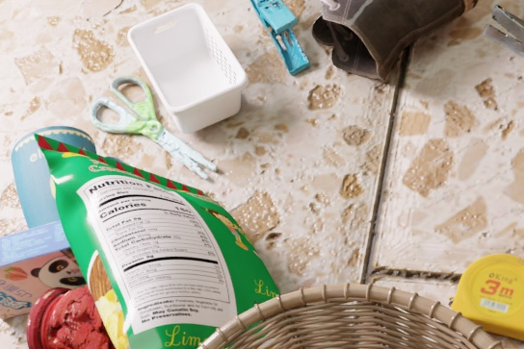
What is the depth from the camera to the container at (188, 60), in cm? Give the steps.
Edges: (164, 13), (219, 122)
Actual size parallel to the image plane ~ 11.8 cm
Apparent size = sqrt((219 - 164)**2 + (122 - 13)**2) = 122 px
Focal length ~ 880 px
Distance from the camera = focal length * actual size / apparent size = 880 * 11.8 / 122 = 85.1 cm
